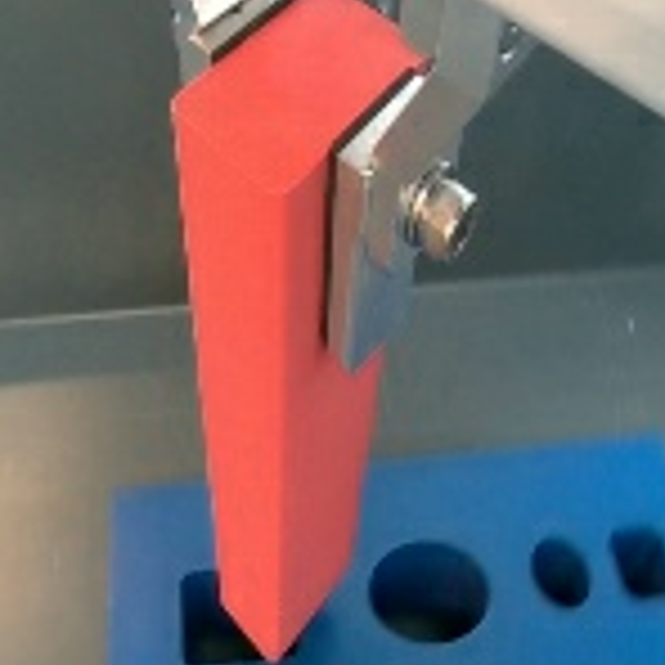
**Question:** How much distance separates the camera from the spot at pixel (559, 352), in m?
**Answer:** Depth: 0.391 m.

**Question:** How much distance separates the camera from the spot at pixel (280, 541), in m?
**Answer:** Depth: 0.172 m.

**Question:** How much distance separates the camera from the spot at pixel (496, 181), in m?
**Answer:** Depth: 0.388 m.

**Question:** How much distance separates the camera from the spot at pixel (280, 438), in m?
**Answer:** Depth: 0.148 m.

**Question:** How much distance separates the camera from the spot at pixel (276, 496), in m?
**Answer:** Depth: 0.160 m.

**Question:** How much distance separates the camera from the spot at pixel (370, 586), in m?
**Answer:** Depth: 0.267 m.

